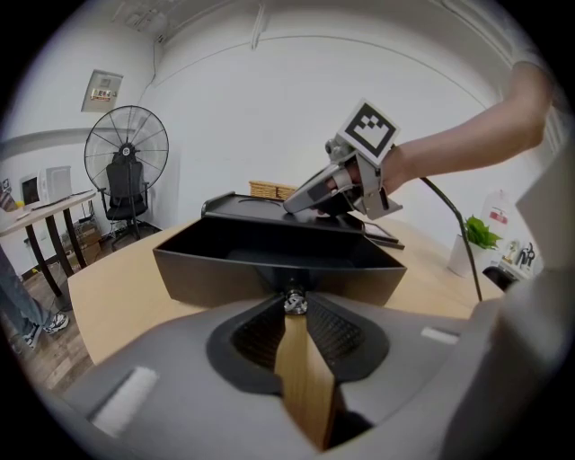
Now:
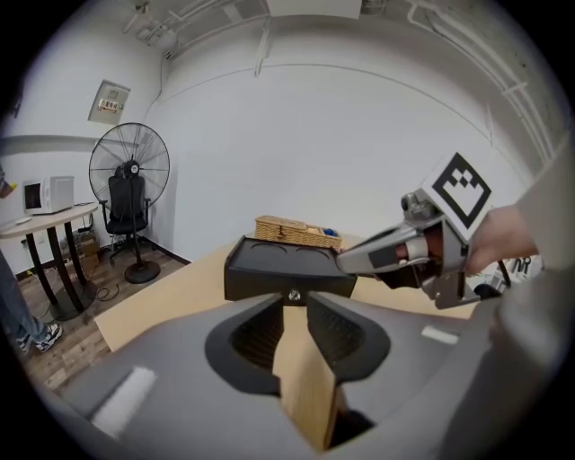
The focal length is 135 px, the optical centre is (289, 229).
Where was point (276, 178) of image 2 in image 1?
[276, 150]
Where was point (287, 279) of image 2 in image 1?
[276, 228]
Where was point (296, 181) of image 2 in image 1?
[297, 153]
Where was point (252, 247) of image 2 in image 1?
[241, 201]
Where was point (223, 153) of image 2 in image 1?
[220, 128]
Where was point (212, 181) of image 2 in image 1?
[210, 157]
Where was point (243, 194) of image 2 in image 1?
[242, 169]
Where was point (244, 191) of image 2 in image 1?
[243, 166]
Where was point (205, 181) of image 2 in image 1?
[203, 159]
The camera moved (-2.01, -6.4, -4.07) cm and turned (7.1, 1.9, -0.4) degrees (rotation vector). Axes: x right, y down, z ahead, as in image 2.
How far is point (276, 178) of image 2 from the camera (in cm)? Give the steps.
Same point in image 1: (276, 150)
Lens distortion: too large to triangulate
Estimated depth ≈ 95.4 cm
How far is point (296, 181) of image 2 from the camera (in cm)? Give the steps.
Same point in image 1: (297, 153)
Lens distortion: too large to triangulate
Estimated depth ≈ 93.1 cm
